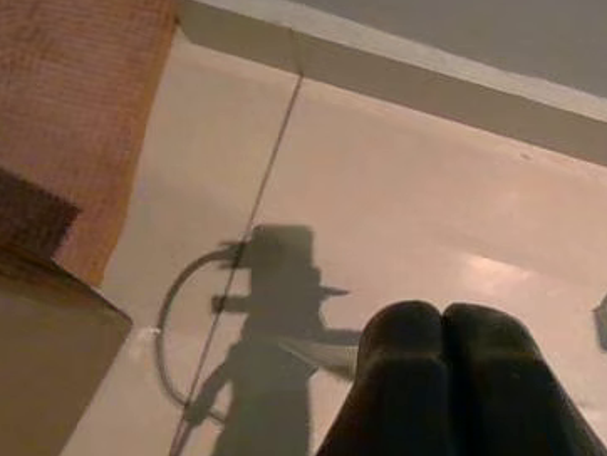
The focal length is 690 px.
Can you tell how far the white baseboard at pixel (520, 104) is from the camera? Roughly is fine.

24 inches

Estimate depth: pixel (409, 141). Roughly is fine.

27 inches

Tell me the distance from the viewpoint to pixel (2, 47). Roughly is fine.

28 inches

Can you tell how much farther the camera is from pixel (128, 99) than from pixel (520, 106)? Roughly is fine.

4 inches

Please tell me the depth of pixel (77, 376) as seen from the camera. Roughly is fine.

25 inches

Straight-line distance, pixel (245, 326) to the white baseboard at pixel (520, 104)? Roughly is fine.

13 inches

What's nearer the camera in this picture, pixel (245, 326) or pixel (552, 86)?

Pixel (552, 86)

